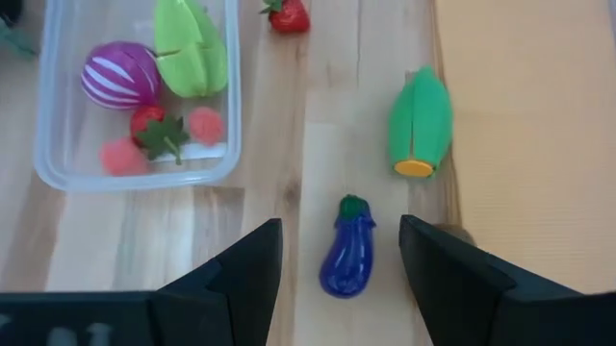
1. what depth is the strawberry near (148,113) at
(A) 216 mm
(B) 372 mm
A
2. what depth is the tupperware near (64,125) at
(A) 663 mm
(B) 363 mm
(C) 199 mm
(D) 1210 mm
C
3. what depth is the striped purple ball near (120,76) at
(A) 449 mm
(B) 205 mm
B
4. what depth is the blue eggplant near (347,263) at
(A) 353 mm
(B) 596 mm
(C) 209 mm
C
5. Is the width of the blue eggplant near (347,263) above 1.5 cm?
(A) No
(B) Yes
B
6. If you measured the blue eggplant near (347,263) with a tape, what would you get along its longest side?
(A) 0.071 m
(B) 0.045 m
A
